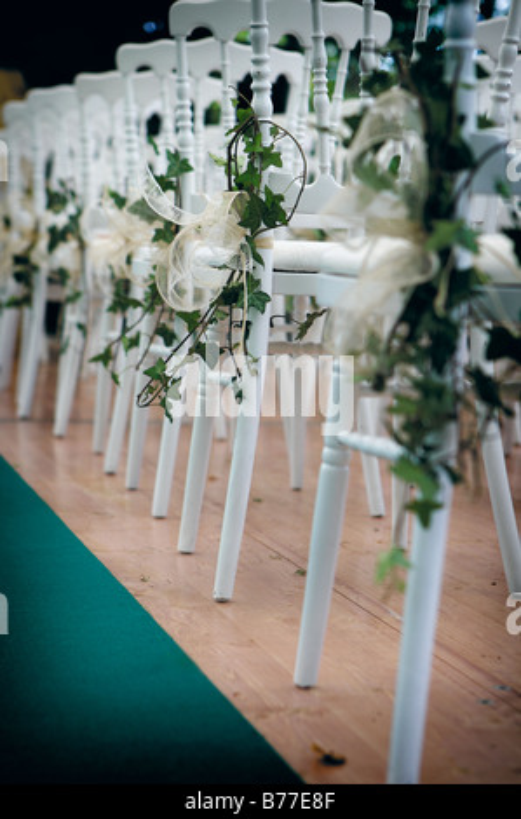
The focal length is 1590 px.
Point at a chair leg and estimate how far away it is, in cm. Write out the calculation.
Pixel: (321, 553)
Opposite edges: (307, 685), (338, 365)
Apparent size = √((338 − 307)² + (685 − 365)²) = 321 px
Physical size ≈ 41.1 cm
Depth = focal length × physical size ÷ apparent size = 1590 × 41.1 ÷ 321 = 203.6 cm
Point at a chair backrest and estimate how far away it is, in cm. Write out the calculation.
Pixel: (100, 131)
Opposite edges: (94, 201), (100, 74)
Apparent size = √((100 − 94)² + (201 − 74)²) = 127 px
Physical size ≈ 30.3 cm
Depth = focal length × physical size ÷ apparent size = 1590 × 30.3 ÷ 127 = 379.3 cm
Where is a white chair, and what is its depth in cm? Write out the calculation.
Pixel: (93, 187)
Opposite edges: (100, 452), (103, 72)
Apparent size = √((103 − 100)² + (452 − 72)²) = 380 px
Physical size ≈ 86.4 cm
Depth = focal length × physical size ÷ apparent size = 1590 × 86.4 ÷ 380 = 361.5 cm
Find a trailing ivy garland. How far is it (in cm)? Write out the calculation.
Pixel: (239, 279)
Opposite edges: (169, 415), (277, 126)
Apparent size = √((277 − 169)² + (415 − 126)²) = 309 px
Physical size ≈ 45.5 cm
Depth = focal length × physical size ÷ apparent size = 1590 × 45.5 ÷ 309 = 234.1 cm
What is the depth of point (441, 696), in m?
2.054
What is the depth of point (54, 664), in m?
2.099
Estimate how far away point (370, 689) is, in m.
2.071
